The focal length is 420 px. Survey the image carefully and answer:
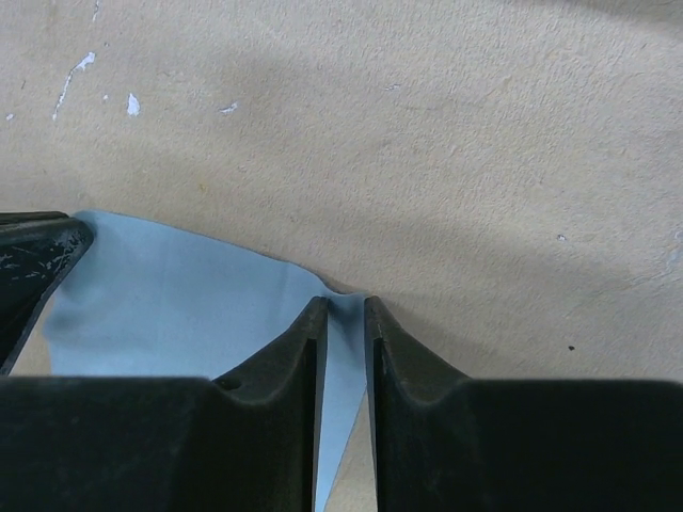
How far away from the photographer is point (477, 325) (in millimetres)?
147

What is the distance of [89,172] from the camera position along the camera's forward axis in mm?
159

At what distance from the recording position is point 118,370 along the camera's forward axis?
0.18m

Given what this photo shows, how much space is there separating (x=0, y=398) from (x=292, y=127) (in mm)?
120

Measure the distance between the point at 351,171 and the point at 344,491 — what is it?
0.14 metres

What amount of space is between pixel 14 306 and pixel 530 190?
17.2 centimetres

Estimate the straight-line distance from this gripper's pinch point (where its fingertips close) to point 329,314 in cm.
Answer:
1.0

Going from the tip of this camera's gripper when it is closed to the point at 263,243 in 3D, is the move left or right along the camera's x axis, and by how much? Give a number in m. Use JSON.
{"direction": "left", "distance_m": 0.030}

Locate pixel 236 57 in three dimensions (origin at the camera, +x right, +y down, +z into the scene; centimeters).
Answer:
(-3.7, -6.7, 13.6)

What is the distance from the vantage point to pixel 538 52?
120 mm

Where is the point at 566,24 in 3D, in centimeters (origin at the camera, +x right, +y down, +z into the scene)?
(6.1, -6.7, 11.7)

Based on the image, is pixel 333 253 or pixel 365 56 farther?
pixel 333 253

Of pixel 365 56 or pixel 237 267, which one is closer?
pixel 365 56

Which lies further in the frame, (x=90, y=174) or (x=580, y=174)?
(x=90, y=174)

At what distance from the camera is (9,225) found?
13.3cm

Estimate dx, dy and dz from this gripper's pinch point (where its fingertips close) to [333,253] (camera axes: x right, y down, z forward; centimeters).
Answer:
(-0.4, -1.9, 0.0)

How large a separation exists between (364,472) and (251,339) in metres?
0.07

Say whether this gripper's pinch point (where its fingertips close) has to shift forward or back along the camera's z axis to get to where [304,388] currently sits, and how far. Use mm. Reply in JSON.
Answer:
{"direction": "back", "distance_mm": 78}

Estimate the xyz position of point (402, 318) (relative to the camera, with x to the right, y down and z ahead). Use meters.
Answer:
(0.020, 0.020, 0.152)

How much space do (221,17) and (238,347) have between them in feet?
0.39

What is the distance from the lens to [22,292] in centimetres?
13.9

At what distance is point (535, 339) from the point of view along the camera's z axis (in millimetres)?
145

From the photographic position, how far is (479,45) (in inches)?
4.82

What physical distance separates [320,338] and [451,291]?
0.183 feet

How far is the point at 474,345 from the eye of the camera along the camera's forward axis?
15.0 cm
